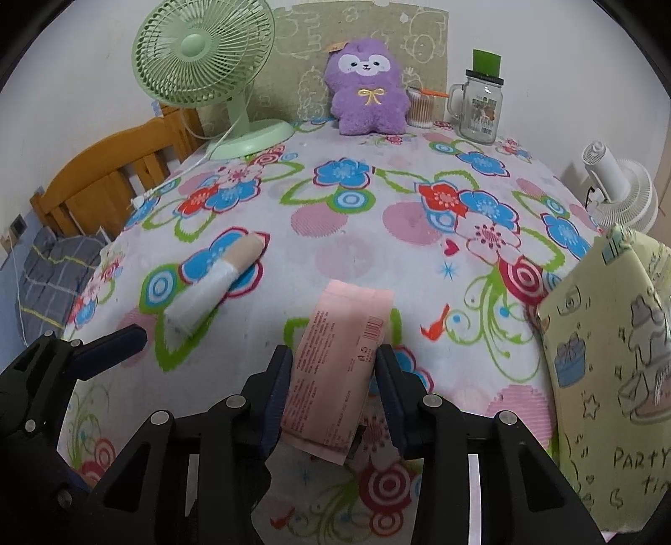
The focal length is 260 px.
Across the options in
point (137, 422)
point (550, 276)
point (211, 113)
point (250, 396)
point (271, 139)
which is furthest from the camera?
point (211, 113)

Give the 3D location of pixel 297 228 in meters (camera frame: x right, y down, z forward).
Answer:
(-0.033, -0.054, 0.231)

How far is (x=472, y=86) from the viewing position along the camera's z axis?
30.3cm

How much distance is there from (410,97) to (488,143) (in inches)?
6.72

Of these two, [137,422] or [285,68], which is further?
[285,68]

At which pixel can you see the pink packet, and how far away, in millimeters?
(340,356), 119 millimeters

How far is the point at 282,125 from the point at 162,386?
18.04 inches

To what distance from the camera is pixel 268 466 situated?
4.46 inches

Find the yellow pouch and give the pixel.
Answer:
[608, 356]

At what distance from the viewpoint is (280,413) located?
0.292ft

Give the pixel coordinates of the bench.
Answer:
(378, 235)

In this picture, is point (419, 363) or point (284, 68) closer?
point (419, 363)

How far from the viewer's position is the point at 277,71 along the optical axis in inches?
15.51

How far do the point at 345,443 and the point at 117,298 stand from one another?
25.5cm

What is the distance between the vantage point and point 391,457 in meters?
0.11

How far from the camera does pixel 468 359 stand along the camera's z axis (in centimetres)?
14.2

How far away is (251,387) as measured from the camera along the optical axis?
8.7 centimetres

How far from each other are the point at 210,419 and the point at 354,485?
0.09 metres

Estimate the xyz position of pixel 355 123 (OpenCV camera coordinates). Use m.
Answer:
(0.036, -0.273, 0.366)

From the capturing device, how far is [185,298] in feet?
0.55
